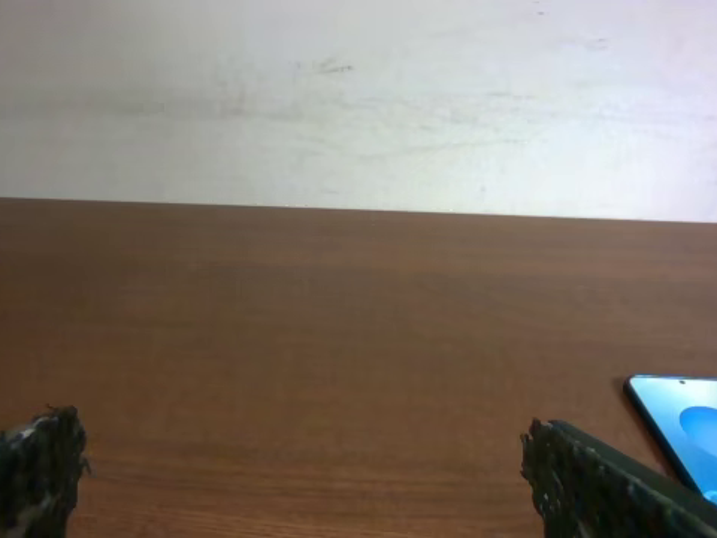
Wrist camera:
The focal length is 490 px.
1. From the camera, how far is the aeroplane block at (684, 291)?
I'd need a view that shows the aeroplane block, and this one doesn't.
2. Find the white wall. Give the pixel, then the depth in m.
(356, 90), 0.553m
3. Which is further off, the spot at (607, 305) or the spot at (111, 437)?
The spot at (607, 305).
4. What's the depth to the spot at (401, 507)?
0.271m from the camera.
